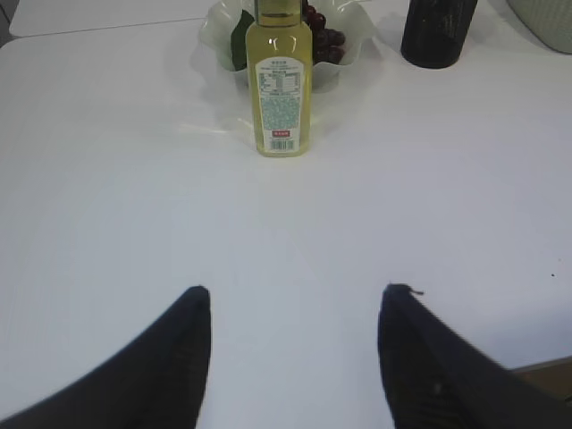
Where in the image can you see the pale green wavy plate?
(215,26)

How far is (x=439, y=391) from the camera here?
78mm

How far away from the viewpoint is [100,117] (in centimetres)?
53.5

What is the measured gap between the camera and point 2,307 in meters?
0.382

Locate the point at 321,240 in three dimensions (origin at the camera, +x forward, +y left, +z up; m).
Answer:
(0.418, -0.033, -0.039)

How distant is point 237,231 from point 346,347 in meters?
0.148

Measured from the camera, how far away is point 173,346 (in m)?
0.088

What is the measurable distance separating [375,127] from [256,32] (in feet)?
0.638

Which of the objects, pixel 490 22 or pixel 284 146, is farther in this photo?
pixel 490 22

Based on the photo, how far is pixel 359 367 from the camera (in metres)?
0.345

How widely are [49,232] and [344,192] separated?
29.3 cm

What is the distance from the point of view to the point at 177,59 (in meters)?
0.610

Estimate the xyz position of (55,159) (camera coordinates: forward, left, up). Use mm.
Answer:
(492, 255, 45)

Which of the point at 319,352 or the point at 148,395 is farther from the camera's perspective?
the point at 319,352

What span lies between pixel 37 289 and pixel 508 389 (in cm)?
41.2

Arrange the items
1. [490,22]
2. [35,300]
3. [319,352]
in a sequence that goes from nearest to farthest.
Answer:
1. [319,352]
2. [35,300]
3. [490,22]

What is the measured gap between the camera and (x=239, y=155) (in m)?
0.491

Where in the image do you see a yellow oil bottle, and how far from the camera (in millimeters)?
(281,88), 416 millimeters

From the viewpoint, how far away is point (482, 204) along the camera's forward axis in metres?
0.443

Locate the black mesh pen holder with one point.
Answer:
[436, 36]
